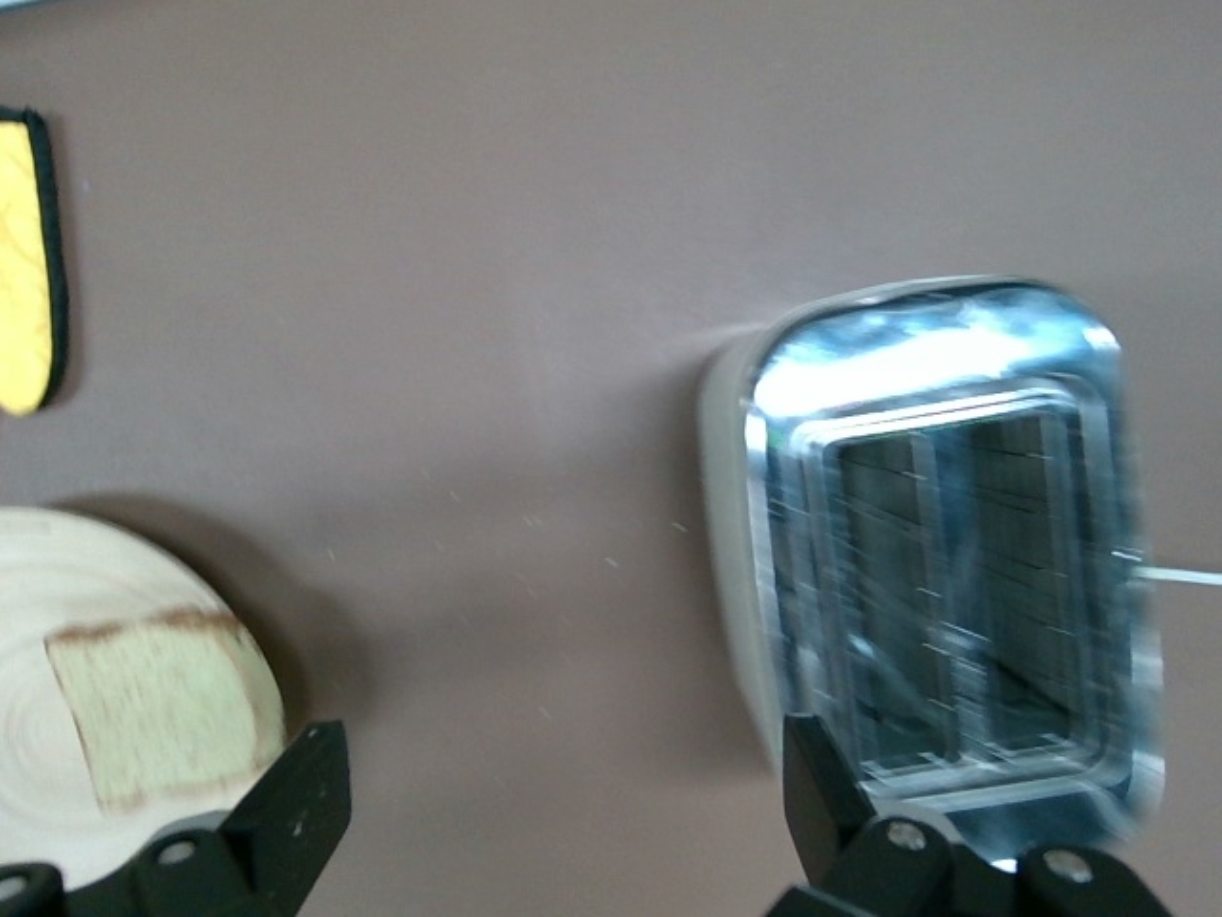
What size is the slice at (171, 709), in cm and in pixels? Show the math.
Physical size: about 11.6 cm
Edges: (151, 618), (190, 791)
Apparent size = sqrt((190 - 151)^2 + (791 - 618)^2) = 177 px
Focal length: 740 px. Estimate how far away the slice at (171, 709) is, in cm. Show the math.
Depth = focal length * physical size / apparent size = 740 * 11.6 / 177 = 48.5 cm
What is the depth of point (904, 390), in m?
0.283
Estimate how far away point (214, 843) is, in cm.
10.7
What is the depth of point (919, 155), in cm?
45.1
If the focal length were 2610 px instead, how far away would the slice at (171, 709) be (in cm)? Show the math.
Depth = focal length * physical size / apparent size = 2610 * 11.6 / 177 = 171.1 cm
